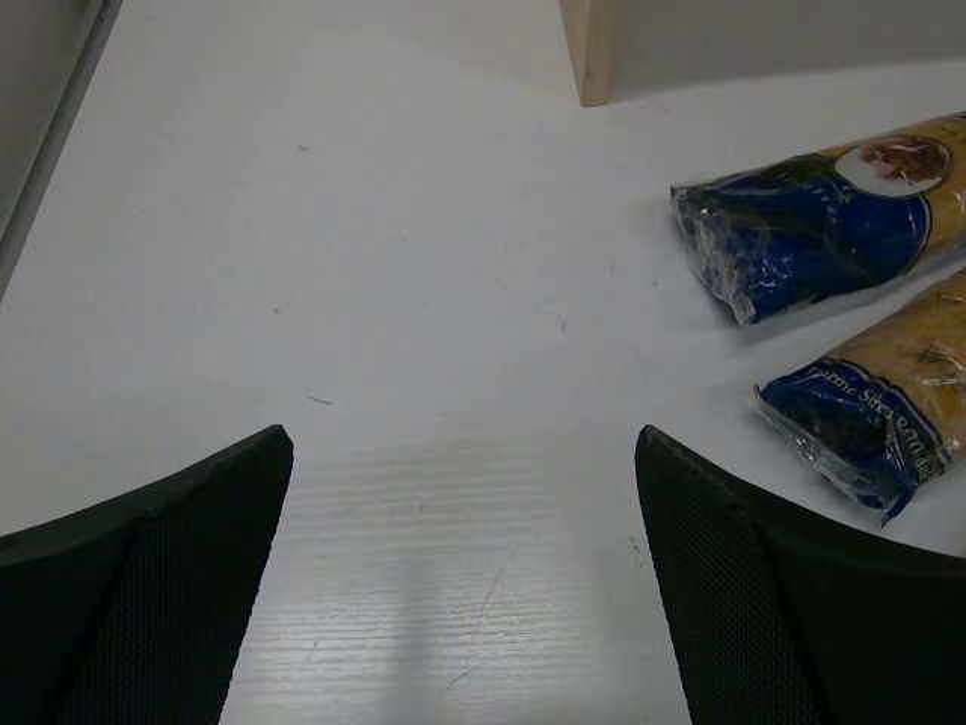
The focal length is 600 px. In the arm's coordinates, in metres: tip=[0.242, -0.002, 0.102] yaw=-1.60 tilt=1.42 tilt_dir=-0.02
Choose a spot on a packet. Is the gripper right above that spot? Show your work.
Packet: at (803, 230)
Going straight down, the gripper lands at: (483, 537)
Error right in the picture ≈ 0.135 m
Error up in the picture ≈ 0.114 m
Picture right, in the arm's axes = (cos(yaw), sin(yaw)) = (cos(-1.60), sin(-1.60)) = (-0.029, -1.000)
Picture up, in the arm's axes = (-sin(yaw), cos(yaw)) = (1.000, -0.029)
Move = error right × picture right + error up × picture up = 0.135 × (-0.029, -1.000) + 0.114 × (1.000, -0.029) = (0.110, -0.138) m
Target = tip + move = (0.242, -0.002) + (0.110, -0.138) = (0.352, -0.140) m
Length of the move = √(0.110² + (-0.138)²) = 0.176 m
Lined up (within 0.02 m)? 0.176 ≥ 0.02, so no
